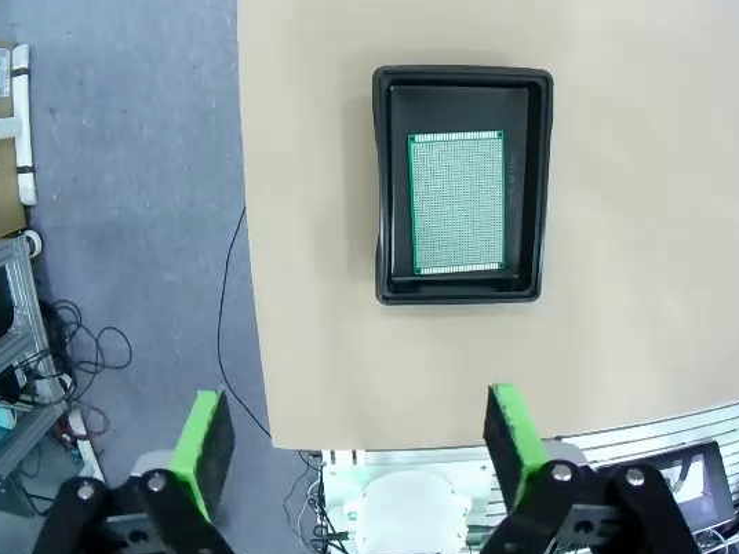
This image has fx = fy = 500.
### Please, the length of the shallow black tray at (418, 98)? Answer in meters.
about 0.188 m

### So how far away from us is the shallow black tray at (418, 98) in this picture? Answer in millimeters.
about 384 mm

